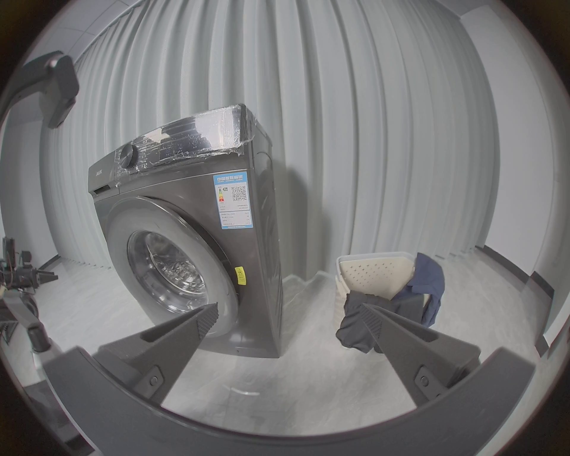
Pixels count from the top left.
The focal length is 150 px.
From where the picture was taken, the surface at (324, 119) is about 72.6 cm away.
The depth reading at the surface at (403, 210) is 82.9 cm.
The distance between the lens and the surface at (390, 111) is 66.5 cm.
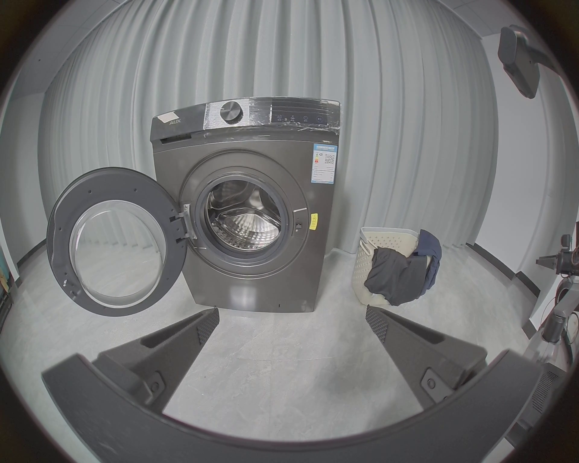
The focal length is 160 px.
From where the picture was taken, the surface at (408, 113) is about 77.2 cm away.
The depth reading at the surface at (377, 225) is 109.1 cm.
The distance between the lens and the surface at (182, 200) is 46.9 cm.
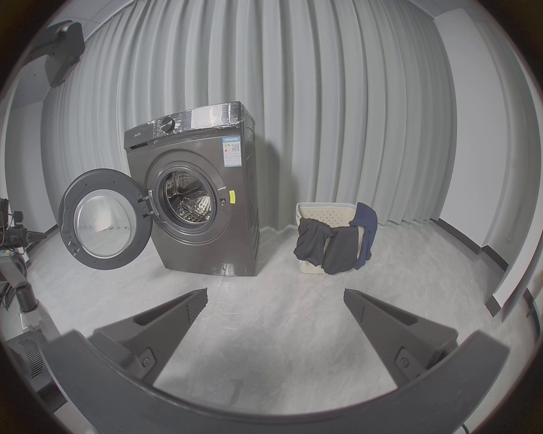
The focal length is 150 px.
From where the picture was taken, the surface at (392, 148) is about 98.3 cm away.
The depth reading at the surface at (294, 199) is 121.9 cm.
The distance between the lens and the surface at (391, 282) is 68.1 cm.
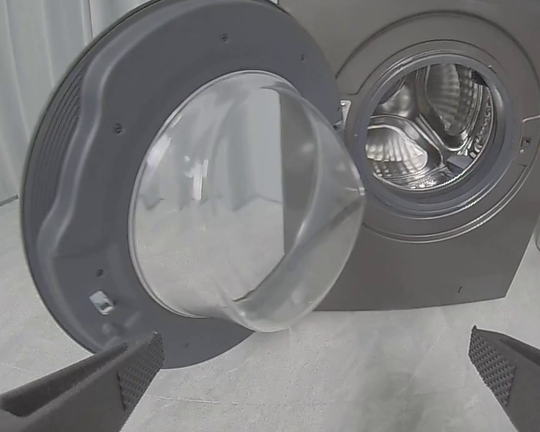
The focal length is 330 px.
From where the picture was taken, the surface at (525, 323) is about 69.2 cm away.
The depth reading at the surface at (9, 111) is 110.5 cm.
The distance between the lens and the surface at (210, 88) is 28.8 cm.
